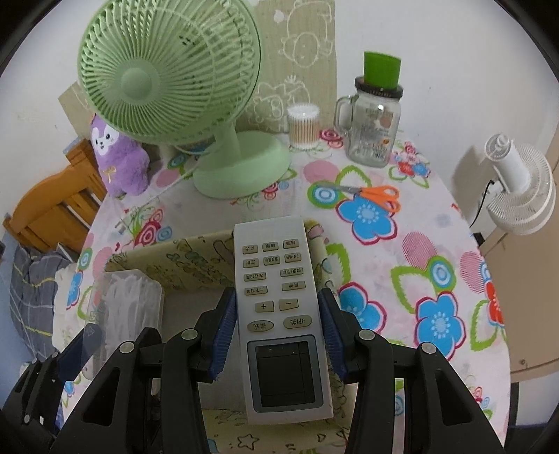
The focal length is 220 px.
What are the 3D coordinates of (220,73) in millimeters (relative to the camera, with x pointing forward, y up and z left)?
(137, 140, 49)

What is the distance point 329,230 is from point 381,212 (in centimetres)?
8.3

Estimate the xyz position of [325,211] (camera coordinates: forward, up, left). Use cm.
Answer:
(28.4, 3.8, -6.3)

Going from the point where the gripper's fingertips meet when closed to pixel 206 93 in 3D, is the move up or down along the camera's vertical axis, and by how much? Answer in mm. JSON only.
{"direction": "up", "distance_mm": 166}

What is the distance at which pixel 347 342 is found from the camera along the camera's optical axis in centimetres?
7.2

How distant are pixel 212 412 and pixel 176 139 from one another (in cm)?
28.3

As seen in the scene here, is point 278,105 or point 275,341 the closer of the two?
point 275,341

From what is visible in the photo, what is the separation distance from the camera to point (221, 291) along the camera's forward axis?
0.710 feet

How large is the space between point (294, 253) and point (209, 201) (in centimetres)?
24.2

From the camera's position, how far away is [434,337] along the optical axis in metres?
0.174

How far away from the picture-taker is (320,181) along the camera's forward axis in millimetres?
315

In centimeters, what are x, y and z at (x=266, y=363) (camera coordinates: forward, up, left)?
(9.0, -5.9, 0.6)

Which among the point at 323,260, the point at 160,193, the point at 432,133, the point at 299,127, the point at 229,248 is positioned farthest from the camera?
the point at 432,133

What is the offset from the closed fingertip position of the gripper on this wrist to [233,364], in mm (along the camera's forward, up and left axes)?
(56, -88, 46)

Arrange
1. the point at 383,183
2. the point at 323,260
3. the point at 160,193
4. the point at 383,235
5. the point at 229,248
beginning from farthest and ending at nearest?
1. the point at 160,193
2. the point at 383,183
3. the point at 383,235
4. the point at 229,248
5. the point at 323,260

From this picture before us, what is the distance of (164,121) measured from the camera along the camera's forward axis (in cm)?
17.1

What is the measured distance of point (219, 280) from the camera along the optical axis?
0.203 metres

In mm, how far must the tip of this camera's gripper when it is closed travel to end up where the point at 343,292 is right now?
117

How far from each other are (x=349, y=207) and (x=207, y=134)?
20.7cm

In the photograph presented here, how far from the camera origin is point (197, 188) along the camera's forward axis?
0.337 metres

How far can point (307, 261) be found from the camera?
0.389ft

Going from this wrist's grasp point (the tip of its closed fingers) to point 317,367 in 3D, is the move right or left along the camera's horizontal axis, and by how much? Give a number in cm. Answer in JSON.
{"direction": "right", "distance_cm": 1.8}

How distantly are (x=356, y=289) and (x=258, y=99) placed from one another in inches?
14.47

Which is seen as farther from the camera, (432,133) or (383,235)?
(432,133)

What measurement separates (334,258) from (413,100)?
1.363 feet

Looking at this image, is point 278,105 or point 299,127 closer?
point 299,127

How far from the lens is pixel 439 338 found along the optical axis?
0.564 ft
